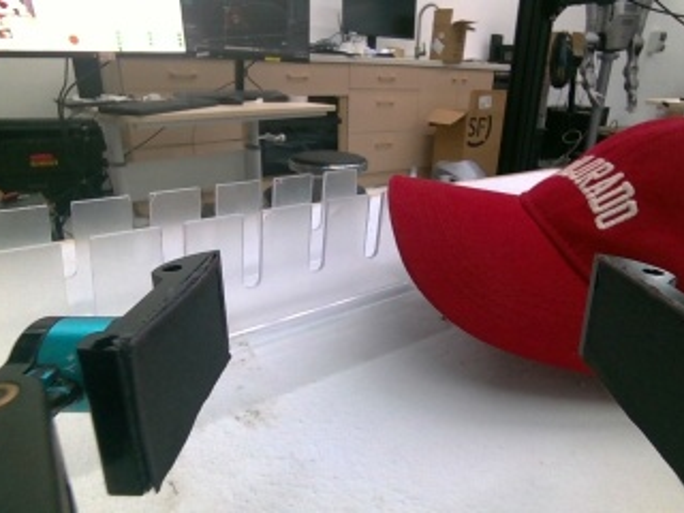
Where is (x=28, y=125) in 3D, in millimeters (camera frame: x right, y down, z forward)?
(-1348, -568, 2024)

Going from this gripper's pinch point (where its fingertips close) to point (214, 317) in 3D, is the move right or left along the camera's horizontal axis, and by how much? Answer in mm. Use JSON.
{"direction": "left", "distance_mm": 40}

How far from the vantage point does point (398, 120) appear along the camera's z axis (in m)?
2.924

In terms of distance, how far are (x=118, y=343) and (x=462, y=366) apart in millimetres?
192

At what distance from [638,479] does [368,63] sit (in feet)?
9.131

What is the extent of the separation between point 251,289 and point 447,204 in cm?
11.3

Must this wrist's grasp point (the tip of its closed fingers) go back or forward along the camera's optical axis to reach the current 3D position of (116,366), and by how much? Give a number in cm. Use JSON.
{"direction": "back", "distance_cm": 4.9}

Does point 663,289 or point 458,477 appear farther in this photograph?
point 458,477

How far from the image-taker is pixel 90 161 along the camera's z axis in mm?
2079

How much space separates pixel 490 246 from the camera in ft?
0.734

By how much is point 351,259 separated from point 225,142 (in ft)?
5.930

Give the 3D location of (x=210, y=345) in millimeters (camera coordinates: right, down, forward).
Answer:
(-26, 17, 92)

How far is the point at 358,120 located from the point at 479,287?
8.795 ft

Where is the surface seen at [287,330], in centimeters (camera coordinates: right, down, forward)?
(-3.0, 4.1, 25.8)

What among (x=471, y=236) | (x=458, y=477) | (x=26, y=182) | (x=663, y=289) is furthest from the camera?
(x=26, y=182)

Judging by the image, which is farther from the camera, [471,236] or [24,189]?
[24,189]

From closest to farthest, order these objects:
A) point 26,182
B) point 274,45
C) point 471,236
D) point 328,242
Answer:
1. point 471,236
2. point 328,242
3. point 274,45
4. point 26,182

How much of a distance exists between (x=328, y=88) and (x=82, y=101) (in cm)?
143.9

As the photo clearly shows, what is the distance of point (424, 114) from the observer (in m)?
3.019

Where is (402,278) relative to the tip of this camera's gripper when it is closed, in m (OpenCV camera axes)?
(0.027, 0.009, 0.201)

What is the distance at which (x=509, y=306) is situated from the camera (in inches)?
8.25

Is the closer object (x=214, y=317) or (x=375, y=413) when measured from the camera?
(x=214, y=317)

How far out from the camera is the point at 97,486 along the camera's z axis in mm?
159

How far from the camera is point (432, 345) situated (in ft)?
0.806

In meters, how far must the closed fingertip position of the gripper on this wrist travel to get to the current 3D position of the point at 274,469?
0.097

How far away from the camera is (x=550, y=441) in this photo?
180 mm

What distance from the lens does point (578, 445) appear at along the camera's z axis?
17.8 cm
